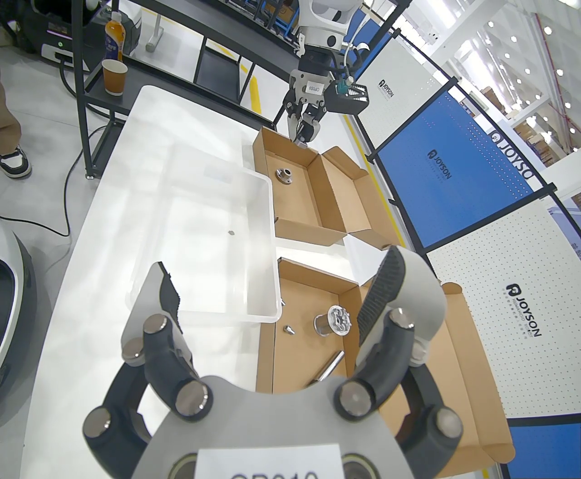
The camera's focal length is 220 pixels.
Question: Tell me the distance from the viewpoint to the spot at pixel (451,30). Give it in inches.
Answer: 88.9 in.

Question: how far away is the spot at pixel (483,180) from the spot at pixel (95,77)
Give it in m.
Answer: 2.579 m.

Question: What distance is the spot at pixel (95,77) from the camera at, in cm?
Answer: 64.8 cm.

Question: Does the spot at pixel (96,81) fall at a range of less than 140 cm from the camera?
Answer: Yes.

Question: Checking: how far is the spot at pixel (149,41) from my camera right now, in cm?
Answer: 129.9 cm.

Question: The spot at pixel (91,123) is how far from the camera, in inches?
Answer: 37.8 in.

